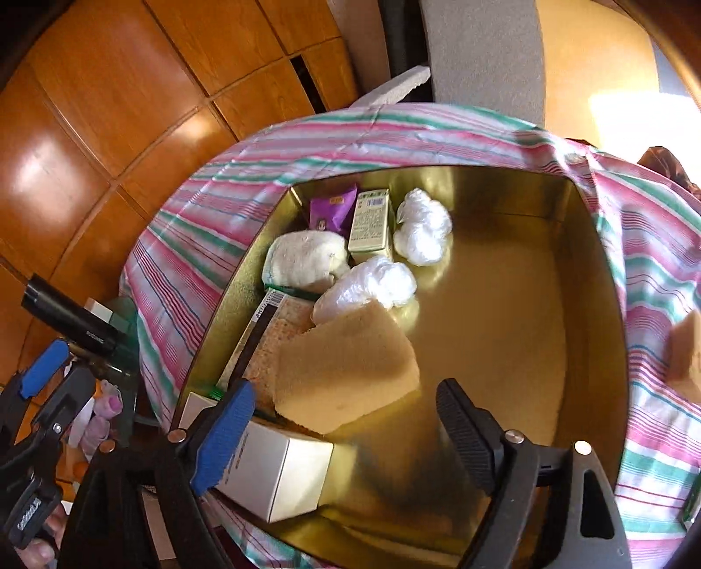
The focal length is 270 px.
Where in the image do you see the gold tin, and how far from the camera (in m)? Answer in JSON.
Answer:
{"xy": [565, 306], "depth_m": 0.151}

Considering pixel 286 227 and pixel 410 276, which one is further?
pixel 286 227

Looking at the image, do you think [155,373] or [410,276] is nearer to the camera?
[410,276]

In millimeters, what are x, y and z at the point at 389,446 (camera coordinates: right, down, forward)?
(29, 91, 156)

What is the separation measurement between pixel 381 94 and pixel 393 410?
2.248 ft

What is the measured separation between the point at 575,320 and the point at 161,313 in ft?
1.53

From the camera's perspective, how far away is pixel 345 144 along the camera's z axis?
1.201ft

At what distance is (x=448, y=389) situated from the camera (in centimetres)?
9.7

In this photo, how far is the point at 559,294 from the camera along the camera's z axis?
158 mm

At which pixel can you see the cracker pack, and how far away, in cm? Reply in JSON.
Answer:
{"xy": [267, 336], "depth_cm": 19.5}

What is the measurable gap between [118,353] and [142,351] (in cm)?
13.7

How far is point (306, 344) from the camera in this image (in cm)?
14.8

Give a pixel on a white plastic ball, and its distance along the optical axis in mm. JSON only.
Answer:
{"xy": [373, 287], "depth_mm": 177}

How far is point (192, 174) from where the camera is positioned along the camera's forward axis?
67.1 centimetres

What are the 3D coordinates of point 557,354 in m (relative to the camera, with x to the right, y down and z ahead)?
(0.147, 0.033, 0.141)

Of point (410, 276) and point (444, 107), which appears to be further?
point (444, 107)

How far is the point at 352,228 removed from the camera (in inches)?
9.37

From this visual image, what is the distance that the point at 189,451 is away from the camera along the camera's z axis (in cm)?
6.4

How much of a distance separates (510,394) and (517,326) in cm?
4.9

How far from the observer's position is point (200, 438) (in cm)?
6.9
